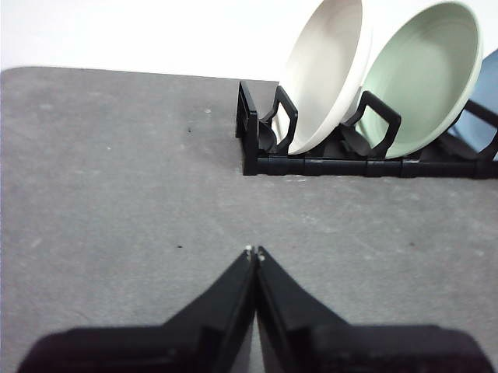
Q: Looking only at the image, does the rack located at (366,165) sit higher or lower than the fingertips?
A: Higher
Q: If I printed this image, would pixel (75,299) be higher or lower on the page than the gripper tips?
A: Lower
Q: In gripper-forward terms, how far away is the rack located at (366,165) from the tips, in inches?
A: Approx. 12.2 inches
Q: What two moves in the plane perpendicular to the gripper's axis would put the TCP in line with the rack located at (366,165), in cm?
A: Right by 14.0 centimetres, down by 5.8 centimetres
